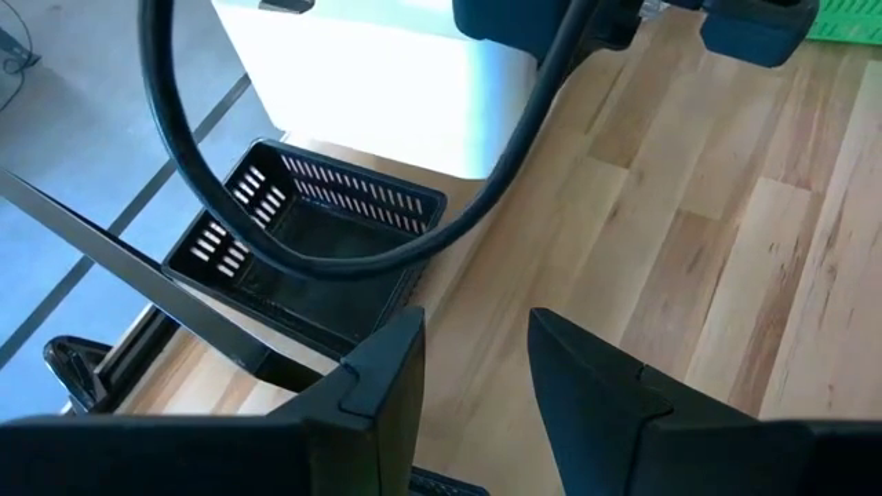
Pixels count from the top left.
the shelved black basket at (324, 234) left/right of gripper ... Left
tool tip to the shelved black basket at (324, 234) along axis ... 23.5 cm
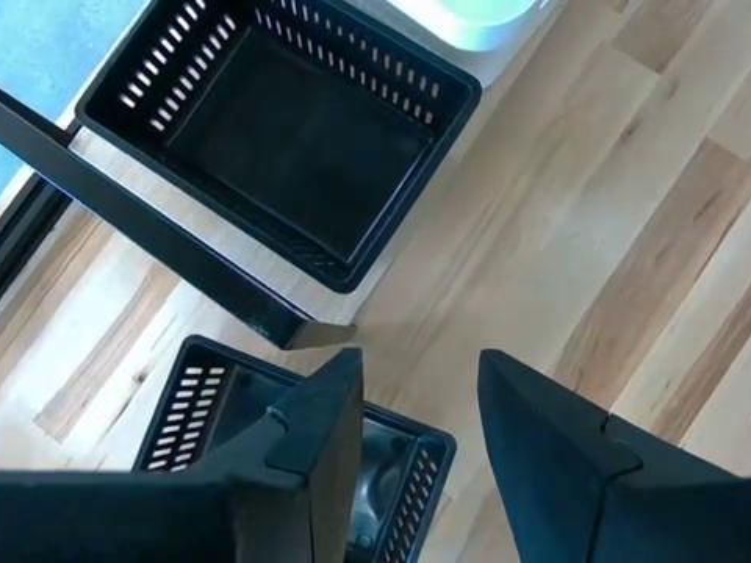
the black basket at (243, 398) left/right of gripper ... Left
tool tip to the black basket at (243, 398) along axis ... 17.9 cm
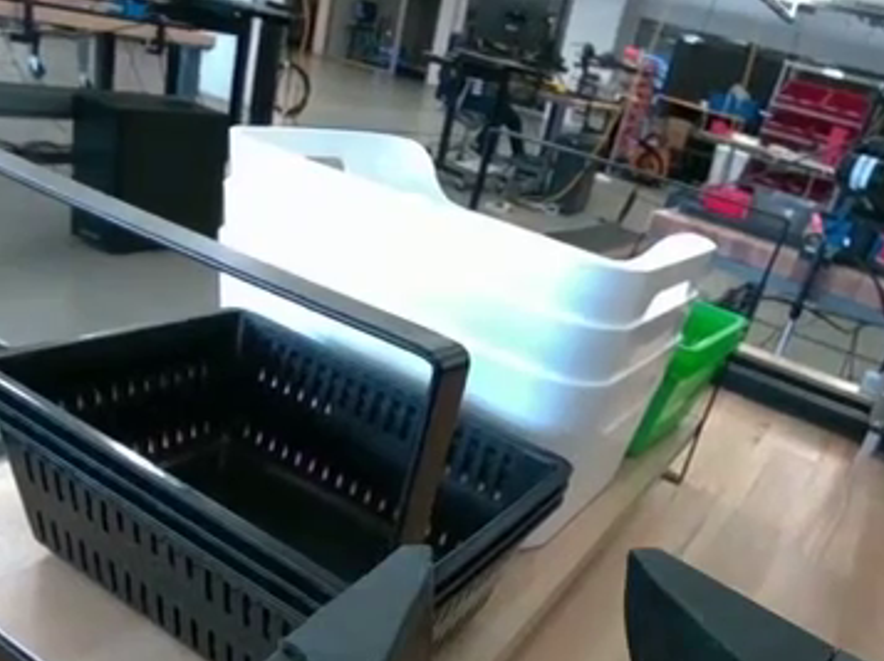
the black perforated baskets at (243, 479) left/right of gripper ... Left
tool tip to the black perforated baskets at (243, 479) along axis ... 19.8 cm
